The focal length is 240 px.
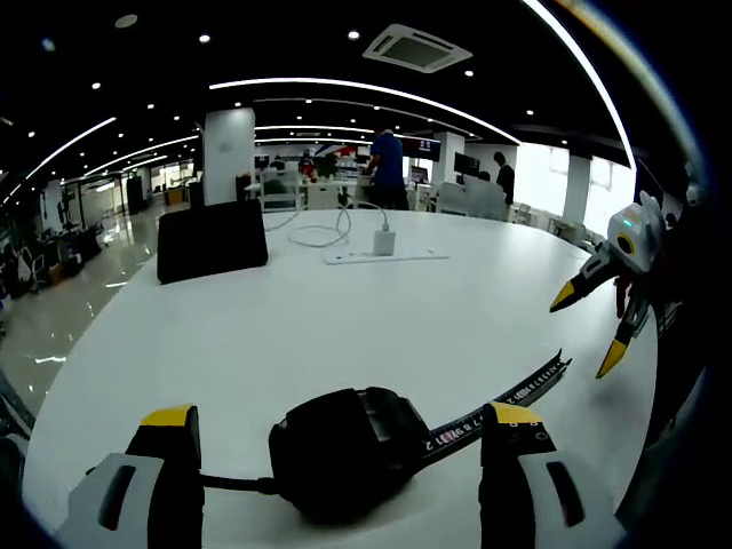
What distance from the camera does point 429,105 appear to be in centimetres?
398.1

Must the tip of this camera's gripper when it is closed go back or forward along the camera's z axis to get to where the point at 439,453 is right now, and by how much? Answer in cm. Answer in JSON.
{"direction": "forward", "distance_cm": 2.9}

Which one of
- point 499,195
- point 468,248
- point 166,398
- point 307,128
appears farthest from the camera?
point 307,128

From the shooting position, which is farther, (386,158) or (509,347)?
(386,158)

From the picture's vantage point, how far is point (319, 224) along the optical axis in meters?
0.734

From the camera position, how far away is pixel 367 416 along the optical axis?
0.304 feet

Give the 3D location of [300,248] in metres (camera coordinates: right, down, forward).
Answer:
(-0.115, -0.093, 0.528)

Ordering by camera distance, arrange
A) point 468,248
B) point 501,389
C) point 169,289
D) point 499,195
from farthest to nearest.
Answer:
point 499,195, point 468,248, point 169,289, point 501,389

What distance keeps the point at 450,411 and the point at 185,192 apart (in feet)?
20.179

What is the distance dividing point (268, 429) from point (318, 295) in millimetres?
216

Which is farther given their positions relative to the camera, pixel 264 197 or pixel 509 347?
pixel 264 197

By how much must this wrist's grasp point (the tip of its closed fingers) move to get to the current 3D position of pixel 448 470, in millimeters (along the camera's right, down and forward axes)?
(68, 73, 16)

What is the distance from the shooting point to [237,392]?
18.8 centimetres

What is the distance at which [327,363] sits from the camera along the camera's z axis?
0.233 m

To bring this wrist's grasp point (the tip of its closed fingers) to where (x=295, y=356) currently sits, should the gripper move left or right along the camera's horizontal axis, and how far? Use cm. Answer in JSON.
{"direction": "left", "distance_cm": 6.1}

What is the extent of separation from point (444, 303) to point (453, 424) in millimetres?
208

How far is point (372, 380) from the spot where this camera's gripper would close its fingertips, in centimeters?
10.5

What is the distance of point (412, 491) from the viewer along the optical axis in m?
0.120

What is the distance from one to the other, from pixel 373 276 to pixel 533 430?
0.365 m

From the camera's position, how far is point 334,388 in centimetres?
20.5

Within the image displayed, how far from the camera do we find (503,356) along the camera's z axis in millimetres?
243

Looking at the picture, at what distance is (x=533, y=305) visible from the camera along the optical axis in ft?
1.152

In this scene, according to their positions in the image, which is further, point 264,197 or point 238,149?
point 238,149

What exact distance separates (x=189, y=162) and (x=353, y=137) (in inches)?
165.44

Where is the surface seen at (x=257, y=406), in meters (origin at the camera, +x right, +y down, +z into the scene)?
(-0.079, 0.098, 0.178)

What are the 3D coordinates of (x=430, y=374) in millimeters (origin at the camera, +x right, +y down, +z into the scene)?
(78, 83, 223)

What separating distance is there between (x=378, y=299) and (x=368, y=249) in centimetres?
21.5
